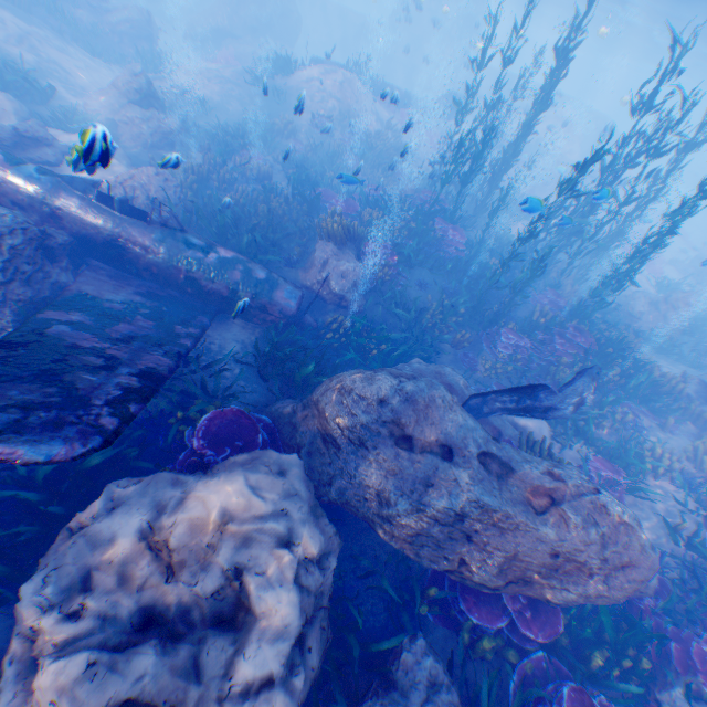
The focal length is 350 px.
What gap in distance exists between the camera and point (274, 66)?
1905 centimetres

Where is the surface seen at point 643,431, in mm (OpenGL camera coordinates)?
(8280, -2224, -10094)

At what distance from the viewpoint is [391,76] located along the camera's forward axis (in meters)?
37.5

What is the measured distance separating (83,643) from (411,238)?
12.7 meters

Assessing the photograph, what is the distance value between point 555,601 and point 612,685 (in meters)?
1.79

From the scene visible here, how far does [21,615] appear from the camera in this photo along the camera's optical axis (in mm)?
3588

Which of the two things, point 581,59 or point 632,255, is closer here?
point 632,255

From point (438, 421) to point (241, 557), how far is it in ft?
12.2

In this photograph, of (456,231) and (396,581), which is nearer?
(396,581)

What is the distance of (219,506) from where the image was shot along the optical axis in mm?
4188

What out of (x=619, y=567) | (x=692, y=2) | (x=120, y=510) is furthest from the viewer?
(x=692, y=2)

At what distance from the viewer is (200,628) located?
12.2 ft

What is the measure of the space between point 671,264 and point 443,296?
89.0 feet

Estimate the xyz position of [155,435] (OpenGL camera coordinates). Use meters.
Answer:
(-3.49, -1.45, -6.23)

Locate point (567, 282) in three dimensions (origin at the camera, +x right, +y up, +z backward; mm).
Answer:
(9855, 3285, -16297)

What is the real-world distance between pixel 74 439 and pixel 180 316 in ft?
14.9

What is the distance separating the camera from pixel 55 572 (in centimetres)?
372

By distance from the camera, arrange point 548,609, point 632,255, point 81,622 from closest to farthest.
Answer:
point 81,622 < point 548,609 < point 632,255

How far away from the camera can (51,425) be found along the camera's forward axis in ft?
11.7

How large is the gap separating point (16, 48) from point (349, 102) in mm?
14035

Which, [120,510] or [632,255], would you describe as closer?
[120,510]

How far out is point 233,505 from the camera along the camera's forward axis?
4.14m

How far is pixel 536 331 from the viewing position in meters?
11.6
